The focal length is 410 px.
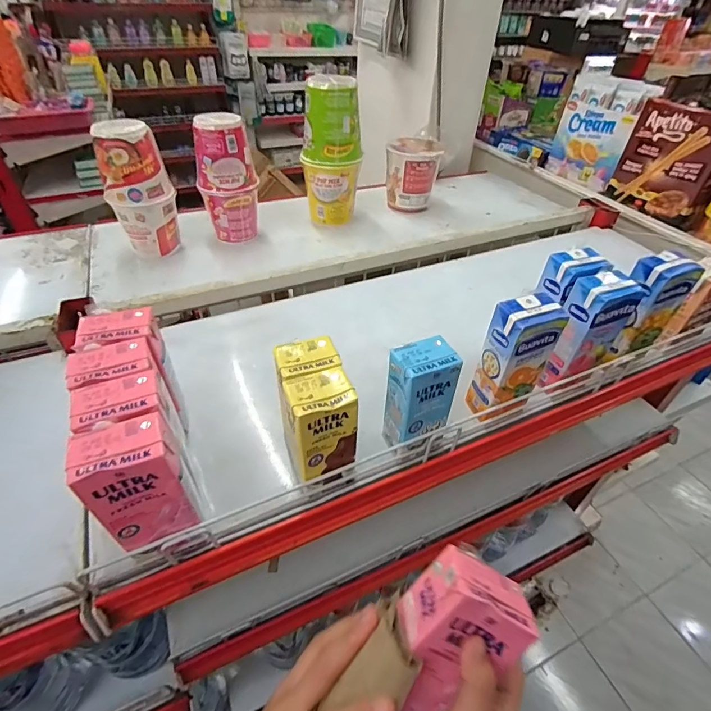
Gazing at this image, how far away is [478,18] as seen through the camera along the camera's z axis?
87.3cm

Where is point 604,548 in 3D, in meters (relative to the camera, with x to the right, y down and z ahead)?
(0.918, 0.714, 1.529)

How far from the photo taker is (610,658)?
1.27 m

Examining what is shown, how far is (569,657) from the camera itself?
1290 millimetres

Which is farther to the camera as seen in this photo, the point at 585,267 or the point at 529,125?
the point at 529,125

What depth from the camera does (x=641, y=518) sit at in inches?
61.71

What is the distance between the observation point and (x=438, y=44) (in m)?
0.88

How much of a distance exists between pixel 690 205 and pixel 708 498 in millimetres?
1531

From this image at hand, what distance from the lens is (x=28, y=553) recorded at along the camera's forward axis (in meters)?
0.34

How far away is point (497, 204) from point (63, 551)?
0.88 m

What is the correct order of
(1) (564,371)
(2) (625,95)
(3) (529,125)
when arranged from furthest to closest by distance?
1. (3) (529,125)
2. (2) (625,95)
3. (1) (564,371)

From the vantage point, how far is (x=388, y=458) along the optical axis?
39.3cm

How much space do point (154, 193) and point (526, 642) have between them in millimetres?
655

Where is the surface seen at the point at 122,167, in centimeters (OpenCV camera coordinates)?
(-31.2, -25.2, 55.4)

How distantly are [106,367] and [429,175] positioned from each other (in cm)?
65.5

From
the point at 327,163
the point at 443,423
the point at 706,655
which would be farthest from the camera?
the point at 706,655

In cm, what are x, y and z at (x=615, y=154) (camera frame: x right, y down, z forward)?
(53.4, -41.3, 85.1)

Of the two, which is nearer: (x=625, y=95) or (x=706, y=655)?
(x=625, y=95)

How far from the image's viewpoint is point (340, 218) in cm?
75.0

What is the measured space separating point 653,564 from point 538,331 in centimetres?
161.9

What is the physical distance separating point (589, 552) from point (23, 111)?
239.5 cm

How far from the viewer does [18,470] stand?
38.0 cm

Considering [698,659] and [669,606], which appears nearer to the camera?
[698,659]
